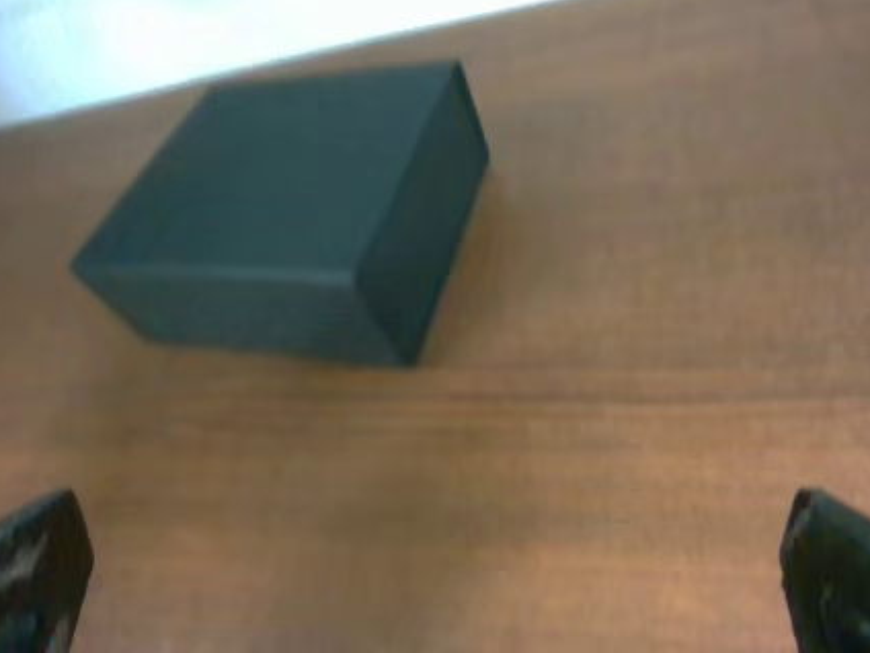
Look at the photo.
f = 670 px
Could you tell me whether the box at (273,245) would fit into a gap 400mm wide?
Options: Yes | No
Yes
